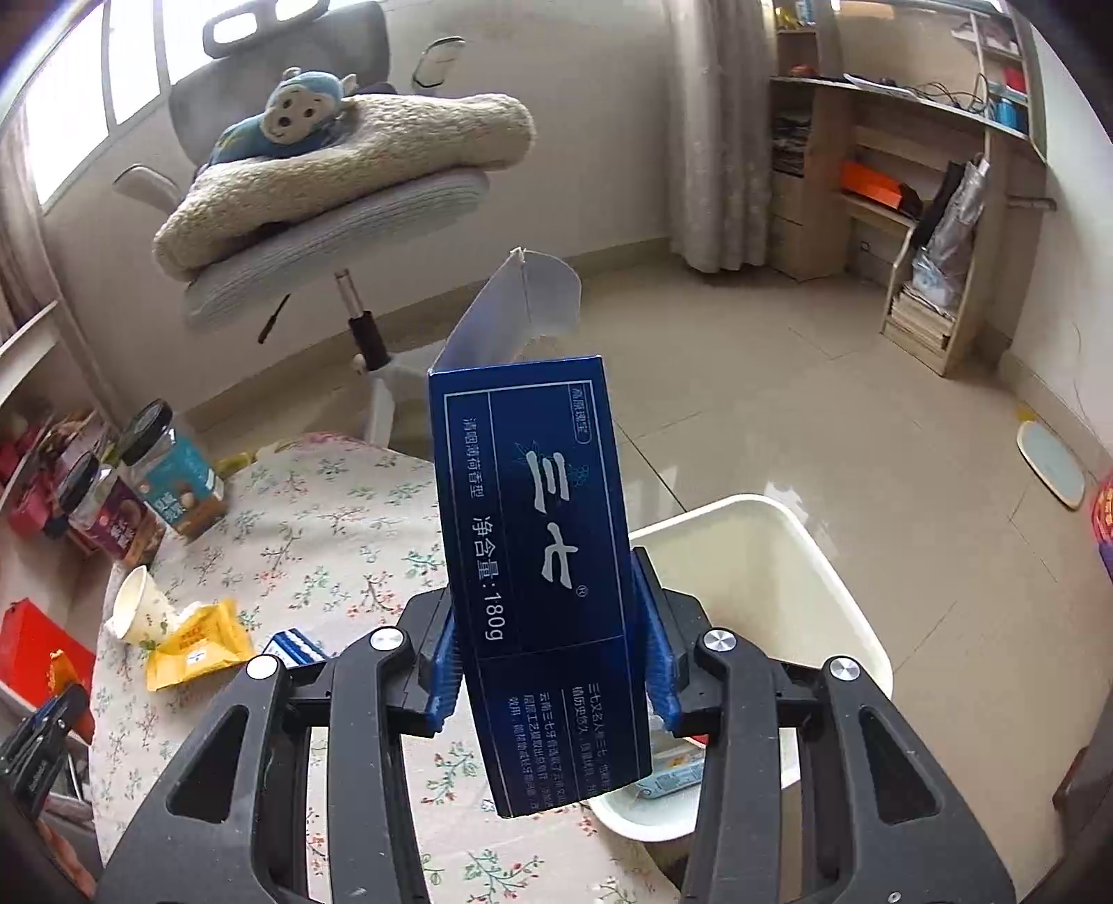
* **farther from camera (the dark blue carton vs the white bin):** The white bin
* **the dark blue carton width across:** 1.5 inches
